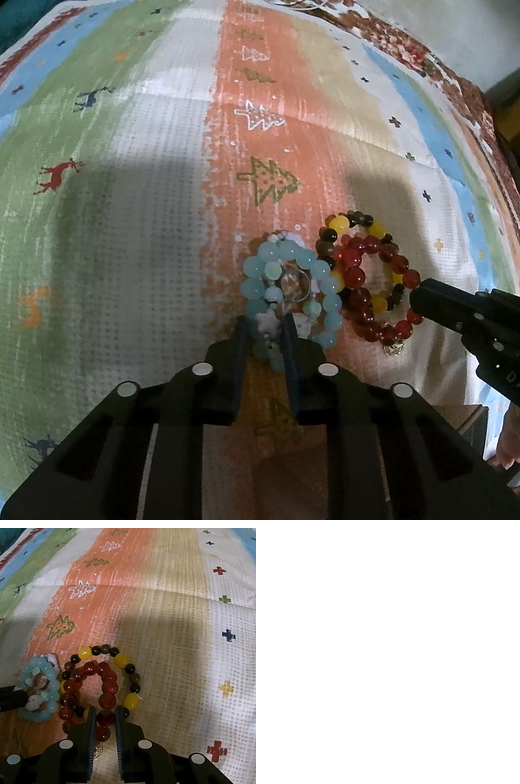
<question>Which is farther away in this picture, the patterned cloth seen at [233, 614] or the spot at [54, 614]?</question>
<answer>The spot at [54, 614]</answer>
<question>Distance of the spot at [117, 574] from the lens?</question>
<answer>0.223 meters</answer>
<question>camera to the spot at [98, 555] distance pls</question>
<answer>0.260 meters</answer>
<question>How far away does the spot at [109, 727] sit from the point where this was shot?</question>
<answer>0.132 meters</answer>
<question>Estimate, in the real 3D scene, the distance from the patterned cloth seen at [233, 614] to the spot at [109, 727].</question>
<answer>0.180 meters</answer>
